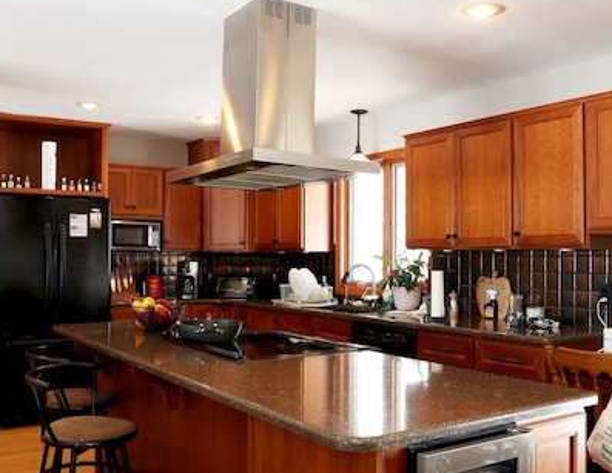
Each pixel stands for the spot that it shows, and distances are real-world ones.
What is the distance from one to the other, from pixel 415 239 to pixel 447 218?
0.32m

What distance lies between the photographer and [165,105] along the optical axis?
518 cm

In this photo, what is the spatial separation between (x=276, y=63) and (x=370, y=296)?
2714mm

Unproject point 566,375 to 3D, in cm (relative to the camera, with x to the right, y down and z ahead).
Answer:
(128, 68, 330)

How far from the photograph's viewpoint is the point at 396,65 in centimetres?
407

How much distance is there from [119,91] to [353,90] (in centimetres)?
163

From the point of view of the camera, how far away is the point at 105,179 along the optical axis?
567 cm

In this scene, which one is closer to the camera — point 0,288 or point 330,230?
point 0,288

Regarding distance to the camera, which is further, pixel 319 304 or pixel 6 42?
pixel 319 304

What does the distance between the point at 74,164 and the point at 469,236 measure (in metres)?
3.59

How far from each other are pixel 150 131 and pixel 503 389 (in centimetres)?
489

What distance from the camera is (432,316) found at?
14.6ft

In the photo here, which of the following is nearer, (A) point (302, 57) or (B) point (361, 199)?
(A) point (302, 57)

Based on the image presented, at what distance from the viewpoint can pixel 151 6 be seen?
3.17 meters

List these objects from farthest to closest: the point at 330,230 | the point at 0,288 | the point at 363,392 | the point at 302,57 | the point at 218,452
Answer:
the point at 330,230 > the point at 0,288 > the point at 302,57 > the point at 218,452 > the point at 363,392

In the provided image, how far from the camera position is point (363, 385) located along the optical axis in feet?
7.02

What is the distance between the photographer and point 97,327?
3.73 m

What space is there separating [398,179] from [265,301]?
5.32 ft

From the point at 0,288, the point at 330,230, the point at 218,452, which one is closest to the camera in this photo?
the point at 218,452

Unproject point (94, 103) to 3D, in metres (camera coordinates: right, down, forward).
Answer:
(-1.59, -0.99, 5.14)

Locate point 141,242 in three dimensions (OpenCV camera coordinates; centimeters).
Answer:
(-149, 6, 613)

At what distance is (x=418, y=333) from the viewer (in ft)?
13.4

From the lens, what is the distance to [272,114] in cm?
314
